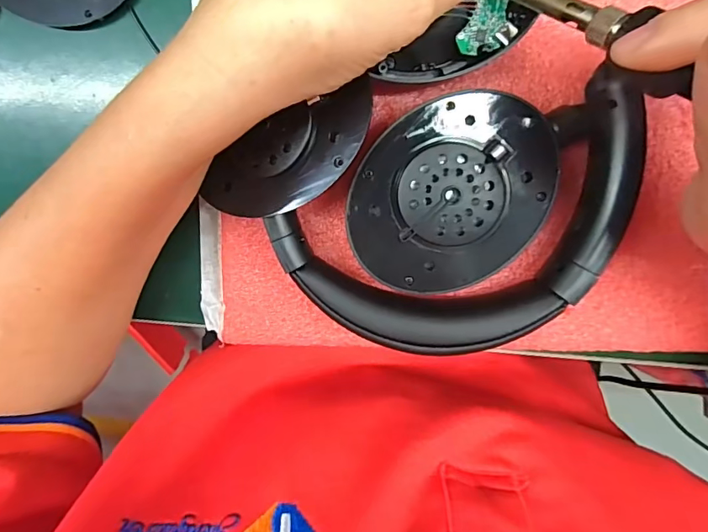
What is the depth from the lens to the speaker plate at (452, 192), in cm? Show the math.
Edges: (349, 190), (557, 190)
Actual size across the view ≈ 8.5 cm
Size in pixels = 557 − 349 = 208 px
Focal length ≈ 470 px
Depth = focal length × actual size ÷ size in pixels = 470 × 8.5 ÷ 208 = 19.2 cm
